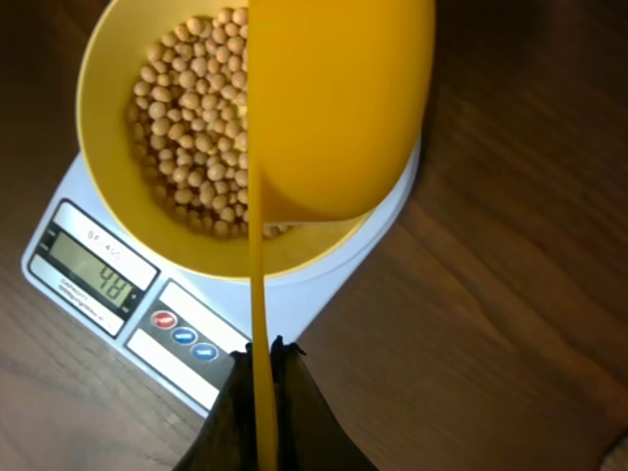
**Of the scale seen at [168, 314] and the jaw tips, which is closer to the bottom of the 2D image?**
The jaw tips.

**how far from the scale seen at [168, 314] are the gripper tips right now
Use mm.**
148 millimeters.

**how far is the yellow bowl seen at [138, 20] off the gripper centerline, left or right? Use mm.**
44 millimeters left.

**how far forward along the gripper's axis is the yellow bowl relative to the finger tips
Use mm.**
104 millimeters.

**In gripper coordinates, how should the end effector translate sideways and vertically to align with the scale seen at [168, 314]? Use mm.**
49 millimeters left, then 67 millimeters down.

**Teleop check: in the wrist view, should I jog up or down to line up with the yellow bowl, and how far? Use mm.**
78 millimeters up.

